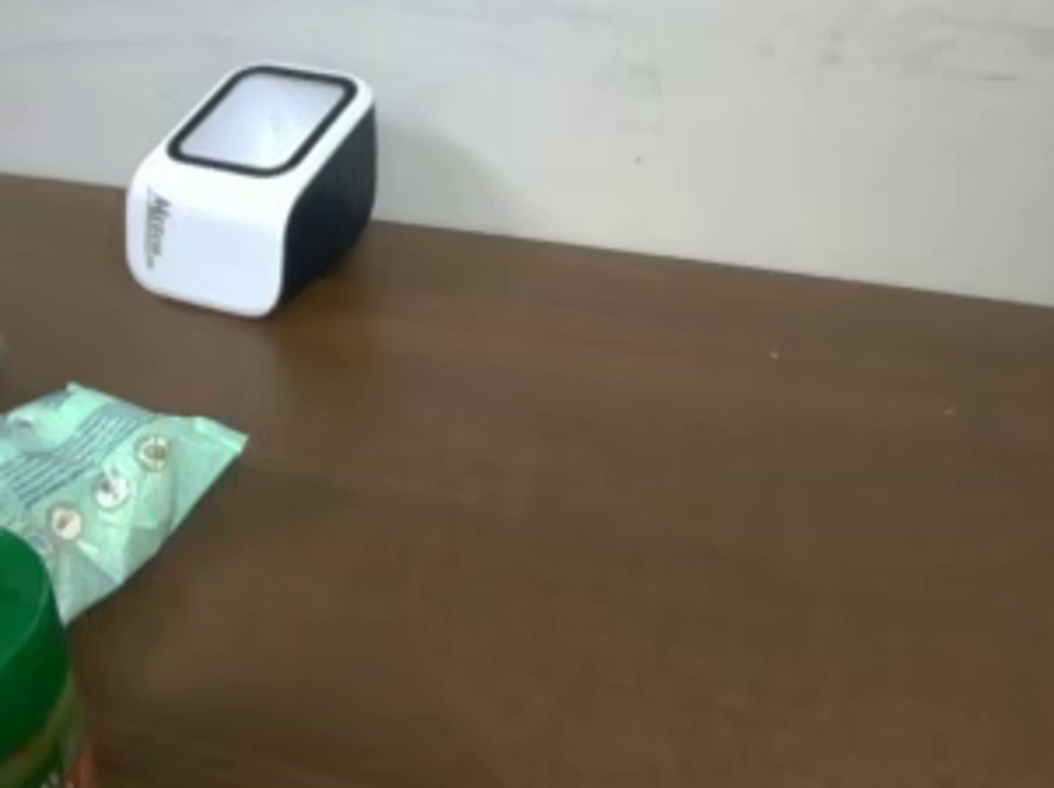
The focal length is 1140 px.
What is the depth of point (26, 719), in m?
0.233
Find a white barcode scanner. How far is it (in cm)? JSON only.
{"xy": [257, 183], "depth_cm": 52.7}
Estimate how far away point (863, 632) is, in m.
0.369
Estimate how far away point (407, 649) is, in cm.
35.4
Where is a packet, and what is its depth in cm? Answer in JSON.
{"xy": [85, 474], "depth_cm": 35.3}
